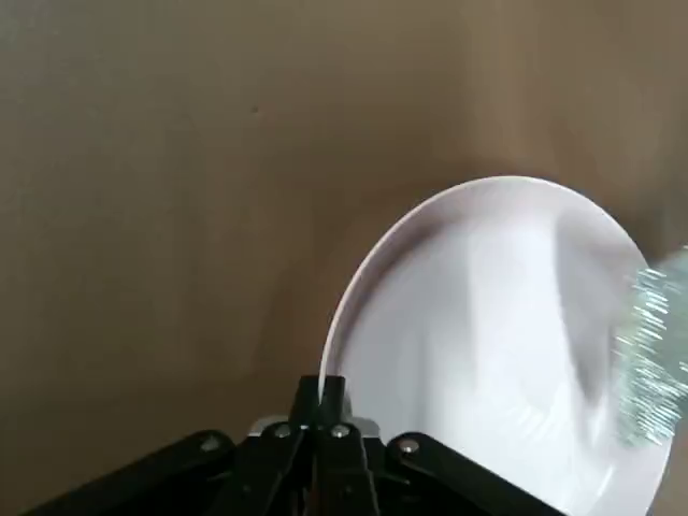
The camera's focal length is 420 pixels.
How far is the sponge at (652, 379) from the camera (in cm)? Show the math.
Physical span ≈ 8.1 cm
Edges: (652, 267), (652, 441)
Span in the image = 441 - 267 = 174 px
Distance from the camera = focal length · physical span / span in the image = 420 · 8.1 / 174 = 19.6 cm
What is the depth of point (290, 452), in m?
0.10
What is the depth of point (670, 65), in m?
0.25
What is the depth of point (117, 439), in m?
0.14
